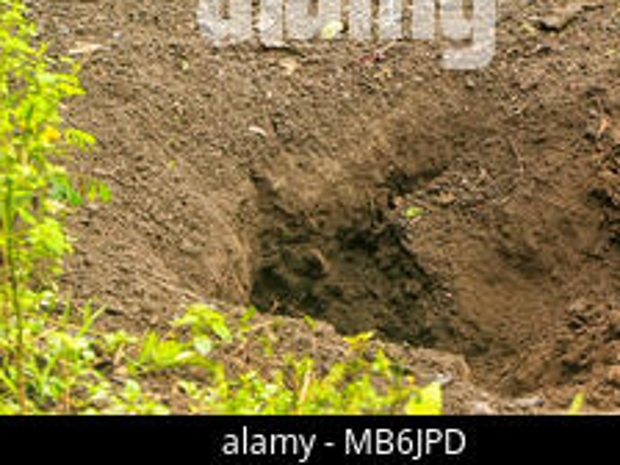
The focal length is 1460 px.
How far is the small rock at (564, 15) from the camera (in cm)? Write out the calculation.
Edge pixels: (536, 27), (595, 4)
Real span ≈ 26.1 cm
Span in pixels = √((595 − 536)² + (27 − 4)²) = 63 px
Depth = focal length × real span ÷ span in pixels = 1460 × 26.1 ÷ 63 = 604.9 cm
